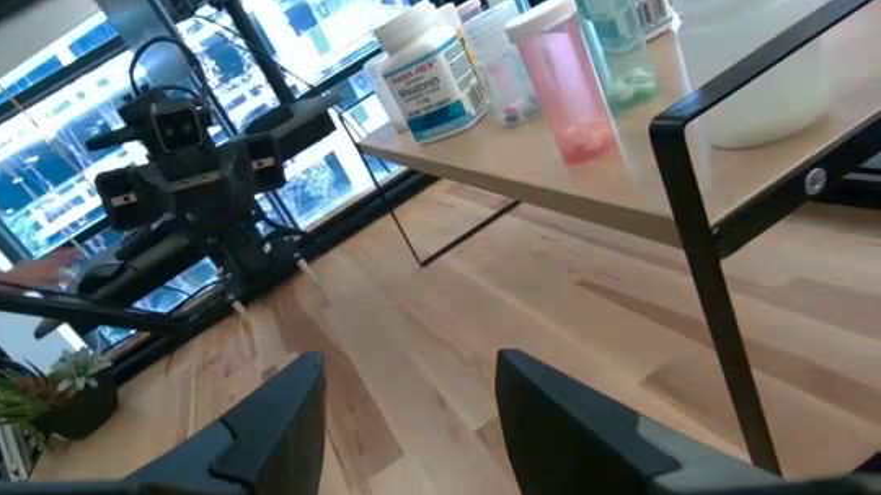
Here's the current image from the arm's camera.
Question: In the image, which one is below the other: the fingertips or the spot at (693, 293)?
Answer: the fingertips

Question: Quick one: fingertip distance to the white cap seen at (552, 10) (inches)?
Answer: approx. 6.0 in

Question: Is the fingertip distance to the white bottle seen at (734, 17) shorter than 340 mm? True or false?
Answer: true

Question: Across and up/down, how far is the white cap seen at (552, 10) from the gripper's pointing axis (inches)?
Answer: 2.2 in right, 3.2 in up

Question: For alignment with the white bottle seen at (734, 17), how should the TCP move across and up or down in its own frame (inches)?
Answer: 3.8 in right, 2.9 in up

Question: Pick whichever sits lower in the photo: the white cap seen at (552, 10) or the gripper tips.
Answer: the gripper tips

